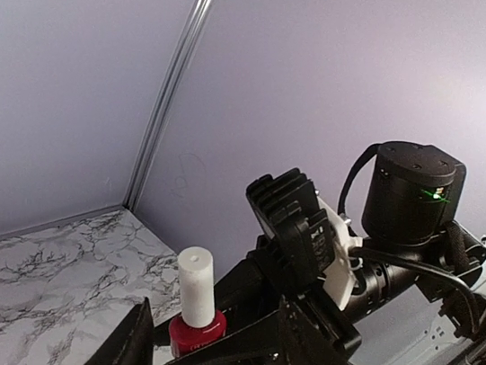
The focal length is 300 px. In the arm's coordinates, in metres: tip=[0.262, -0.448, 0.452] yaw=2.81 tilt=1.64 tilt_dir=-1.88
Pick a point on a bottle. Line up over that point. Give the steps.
Bottle: pixel (198, 330)
Spot straight below the gripper: below the image
Offset right in the image ≈ 0.012 m
Offset up in the image ≈ 0.030 m
Image right, in the arm's axes = (cos(yaw), sin(yaw)) = (cos(2.81), sin(2.81)) = (-0.946, 0.326)
Image up, in the arm's axes = (-sin(yaw), cos(yaw)) = (-0.326, -0.946)
Move = offset right × image right + offset up × image up = 0.012 × (-0.946, 0.326) + 0.030 × (-0.326, -0.946) = (-0.021, -0.024) m
Target = tip + move = (0.262, -0.448) + (-0.021, -0.024) = (0.241, -0.472) m
Length of the move = √((-0.021)² + (-0.024)²) = 0.032 m
Lined up already (within 0.02 m)? 0.032 ≥ 0.02, so no
